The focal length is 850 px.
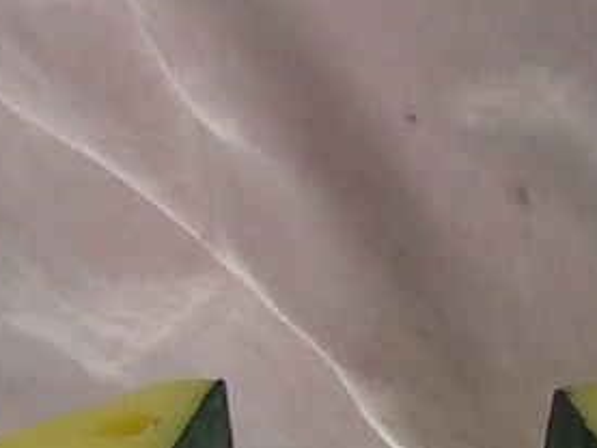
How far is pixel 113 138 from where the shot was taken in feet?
0.601

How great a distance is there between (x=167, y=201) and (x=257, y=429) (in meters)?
0.049

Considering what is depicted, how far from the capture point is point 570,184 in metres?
0.118

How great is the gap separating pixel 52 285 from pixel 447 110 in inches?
4.78

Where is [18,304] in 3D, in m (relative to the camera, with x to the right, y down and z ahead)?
(-0.070, 0.020, 0.225)

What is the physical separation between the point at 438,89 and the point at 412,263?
0.030m

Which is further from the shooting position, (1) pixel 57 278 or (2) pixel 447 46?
(1) pixel 57 278

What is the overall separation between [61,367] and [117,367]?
0.022 meters

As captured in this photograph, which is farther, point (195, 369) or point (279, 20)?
point (195, 369)

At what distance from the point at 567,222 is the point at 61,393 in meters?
0.146

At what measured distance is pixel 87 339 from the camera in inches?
8.21

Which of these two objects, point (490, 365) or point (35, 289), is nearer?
point (490, 365)

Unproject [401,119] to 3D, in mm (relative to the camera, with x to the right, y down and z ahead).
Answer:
(17, -17, 134)

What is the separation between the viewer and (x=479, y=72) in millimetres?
122

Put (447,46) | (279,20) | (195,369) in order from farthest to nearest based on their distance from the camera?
1. (195,369)
2. (279,20)
3. (447,46)

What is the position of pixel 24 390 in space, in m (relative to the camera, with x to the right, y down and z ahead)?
(-0.070, 0.042, 0.232)

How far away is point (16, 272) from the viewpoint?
0.729 feet

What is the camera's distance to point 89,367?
211 mm

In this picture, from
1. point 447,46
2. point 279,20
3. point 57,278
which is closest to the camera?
point 447,46

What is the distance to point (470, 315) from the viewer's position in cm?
13.5

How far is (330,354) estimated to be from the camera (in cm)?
15.6

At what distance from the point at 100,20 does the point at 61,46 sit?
1.5 centimetres

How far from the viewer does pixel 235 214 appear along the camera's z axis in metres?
0.164
